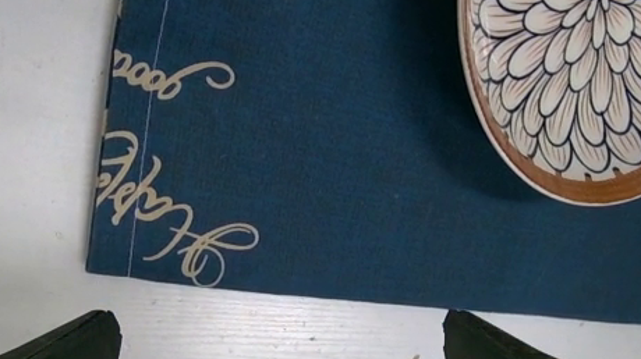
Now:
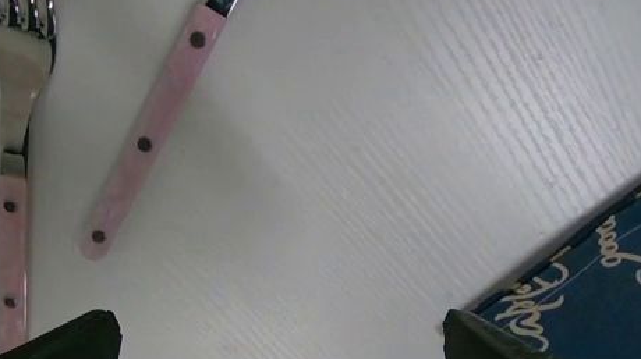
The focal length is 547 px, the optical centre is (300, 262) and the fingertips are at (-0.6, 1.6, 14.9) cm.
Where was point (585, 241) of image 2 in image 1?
[112, 93]
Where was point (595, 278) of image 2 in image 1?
[171, 115]
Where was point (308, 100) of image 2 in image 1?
out of view
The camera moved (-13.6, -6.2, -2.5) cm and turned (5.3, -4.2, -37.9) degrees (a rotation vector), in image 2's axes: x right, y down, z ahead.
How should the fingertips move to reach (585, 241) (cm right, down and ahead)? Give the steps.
Same point in image 1: (112, 93)
Lens distortion: small
Corrected for the turn = (112, 93) rotated by (-5.3, 4.2, 37.9) degrees = (278, 83)
Parallax in x = 278 - 585 = -307 px
Pixels from centre = 278 - 300 = -22 px
Depth = (focal length × move right - pixels from centre × move ahead) / parallax = (547 × (-13.6) - (-22) × (-2.5)) / (-307) = (-7439.2 - 55) / (-307) = -7494.2 / (-307) = 24.4 cm
Right of the camera = (x - centre x) × depth / focal length = (585 - 300) × 24.4 / 547 = 12.7 cm
Down from the camera = (y - centre y) × depth / focal length = (241 - 262) × 24.4 / 547 = -0.9 cm
From the fingertips = (right, down, depth) - fingertips = (12.7, -0.9, 24.4) - (-0.6, 1.6, 14.9) = (13.3, -2.5, 9.5) cm
Would closing now pinch that exact spot? no
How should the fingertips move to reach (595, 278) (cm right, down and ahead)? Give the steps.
Same point in image 1: (171, 115)
Lens distortion: small
Corrected for the turn = (171, 115) rotated by (-5.3, 4.2, 37.9) degrees = (310, 132)
Parallax in x = 310 - 595 = -285 px
Pixels from centre = 310 - 300 = 10 px
Depth = (focal length × move right - pixels from centre × move ahead) / parallax = (547 × (-13.6) - 10 × (-2.5)) / (-285) = (-7439.2 - (-25)) / (-285) = -7414.2 / (-285) = 26.0 cm
Right of the camera ≈ 14.2 cm
Down from the camera ≈ 0.8 cm
From the fingertips = (right, down, depth) - fingertips = (14.2, 0.8, 26.0) - (-0.6, 1.6, 14.9) = (14.8, -0.8, 11.1) cm
Would closing now pinch that exact spot? no
